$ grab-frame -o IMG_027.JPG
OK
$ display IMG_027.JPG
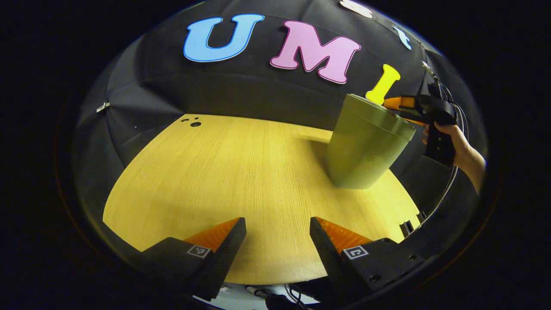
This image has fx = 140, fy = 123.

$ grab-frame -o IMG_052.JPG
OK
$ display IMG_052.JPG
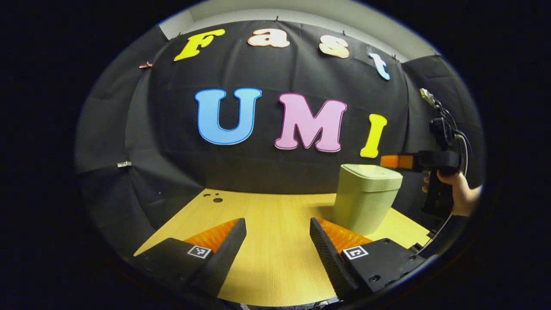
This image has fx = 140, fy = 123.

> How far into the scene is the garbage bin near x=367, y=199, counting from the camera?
I'd say 301 mm.
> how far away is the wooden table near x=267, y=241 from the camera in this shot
I'd say 386 mm.
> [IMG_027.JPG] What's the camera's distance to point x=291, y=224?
Approximately 263 mm.
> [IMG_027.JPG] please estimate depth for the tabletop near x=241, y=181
Roughly 347 mm from the viewpoint.
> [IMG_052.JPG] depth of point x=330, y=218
It's 520 mm away.
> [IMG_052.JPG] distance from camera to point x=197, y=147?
645 mm from the camera.
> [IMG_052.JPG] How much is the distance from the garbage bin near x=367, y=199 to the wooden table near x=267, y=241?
That's roughly 350 mm.
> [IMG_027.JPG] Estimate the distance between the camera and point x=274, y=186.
Depth: 354 mm.
